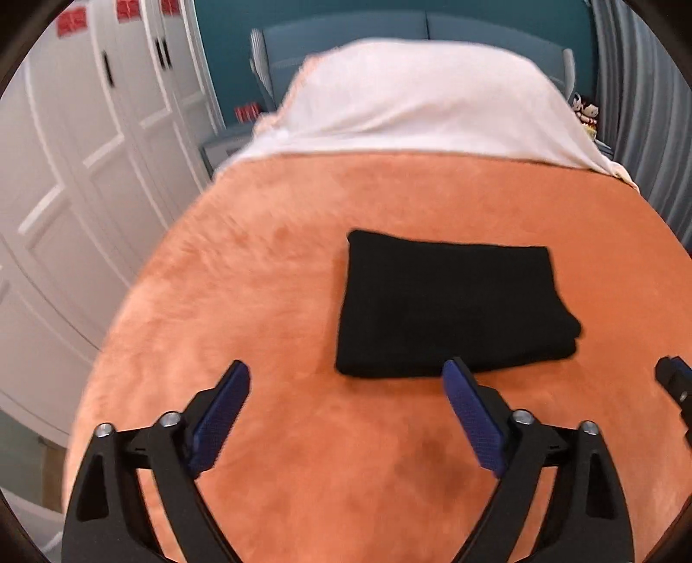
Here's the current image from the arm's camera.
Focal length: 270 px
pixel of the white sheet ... (411, 98)
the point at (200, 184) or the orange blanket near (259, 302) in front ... the orange blanket near (259, 302)
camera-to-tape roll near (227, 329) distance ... not in the image
